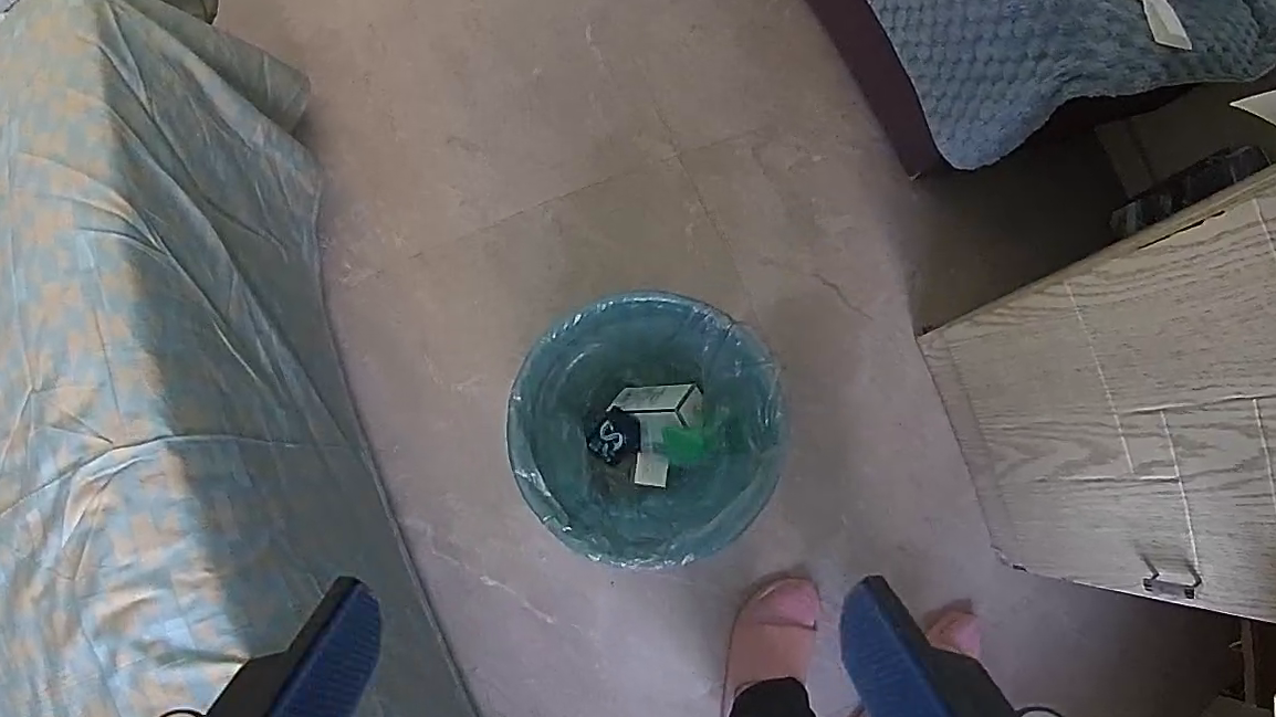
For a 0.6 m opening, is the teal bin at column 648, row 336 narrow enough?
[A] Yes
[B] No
A

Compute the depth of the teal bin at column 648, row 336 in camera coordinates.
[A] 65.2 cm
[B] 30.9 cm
A

